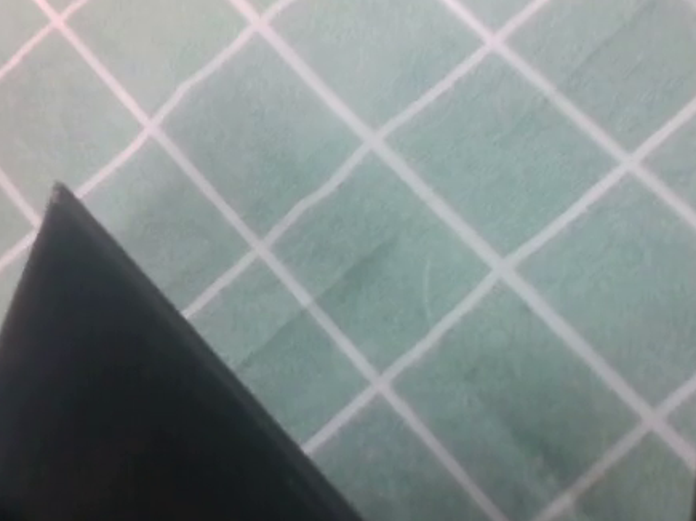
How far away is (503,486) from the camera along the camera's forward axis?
0.252 metres

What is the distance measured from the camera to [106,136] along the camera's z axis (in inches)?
13.00

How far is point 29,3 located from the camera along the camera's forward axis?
361mm

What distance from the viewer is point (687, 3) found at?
0.963 feet

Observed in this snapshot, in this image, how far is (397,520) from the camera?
255 millimetres

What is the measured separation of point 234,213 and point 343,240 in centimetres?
3.7

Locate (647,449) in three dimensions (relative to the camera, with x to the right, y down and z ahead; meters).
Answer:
(0.077, 0.049, 0.246)

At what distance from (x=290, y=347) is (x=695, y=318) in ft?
0.373

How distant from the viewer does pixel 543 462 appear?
251mm

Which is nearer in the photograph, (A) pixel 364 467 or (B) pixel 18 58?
(A) pixel 364 467

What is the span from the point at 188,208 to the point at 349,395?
0.274 feet

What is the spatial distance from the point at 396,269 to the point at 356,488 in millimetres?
65

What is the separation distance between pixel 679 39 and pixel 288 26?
12.4 centimetres

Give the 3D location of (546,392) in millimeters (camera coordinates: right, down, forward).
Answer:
(54, 36, 258)

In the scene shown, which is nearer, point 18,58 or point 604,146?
point 604,146

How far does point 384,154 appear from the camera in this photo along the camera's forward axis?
300 mm

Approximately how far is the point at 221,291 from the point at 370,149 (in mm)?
63

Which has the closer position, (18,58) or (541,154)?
(541,154)

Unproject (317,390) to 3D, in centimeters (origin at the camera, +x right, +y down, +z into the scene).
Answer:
(-0.9, 3.7, 27.6)

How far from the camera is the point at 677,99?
0.926 feet

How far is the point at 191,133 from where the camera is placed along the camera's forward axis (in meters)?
0.322
